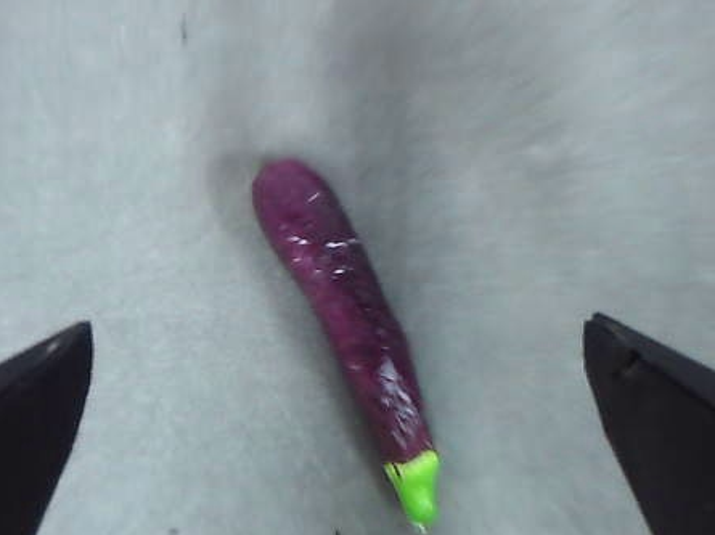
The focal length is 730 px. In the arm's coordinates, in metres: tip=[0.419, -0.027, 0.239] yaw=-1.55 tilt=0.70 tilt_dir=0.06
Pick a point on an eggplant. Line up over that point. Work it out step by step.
Eggplant: at (339, 291)
Going straight down, the gripper lands at: (358, 406)
Offset right in the picture ≈ -0.007 m
Offset up in the picture ≈ 0.048 m
Picture right, in the arm's axes = (cos(yaw), sin(yaw)) = (cos(-1.55), sin(-1.55)) = (0.021, -1.000)
Picture up, in the arm's axes = (-sin(yaw), cos(yaw)) = (1.000, 0.021)
Move = offset right · picture right + offset up · picture up = -0.007 · (0.021, -1.000) + 0.048 · (1.000, 0.021) = (0.048, 0.008) m
Target = tip + move = (0.419, -0.027) + (0.048, 0.008) = (0.467, -0.019) m
Distance to move = √(0.048² + 0.008²) = 0.049 m
Lined up before moving (within 0.02 m)? 0.049 ≥ 0.02, so no
